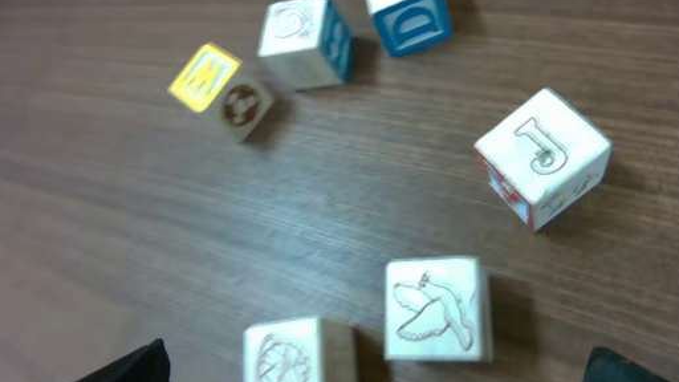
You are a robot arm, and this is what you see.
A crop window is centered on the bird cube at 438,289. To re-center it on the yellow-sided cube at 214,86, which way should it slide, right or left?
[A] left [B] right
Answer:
[A]
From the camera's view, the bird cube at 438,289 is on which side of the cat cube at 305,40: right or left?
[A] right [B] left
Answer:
[A]
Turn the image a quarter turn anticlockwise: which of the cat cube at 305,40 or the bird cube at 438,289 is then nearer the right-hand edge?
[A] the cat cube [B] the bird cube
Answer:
[B]
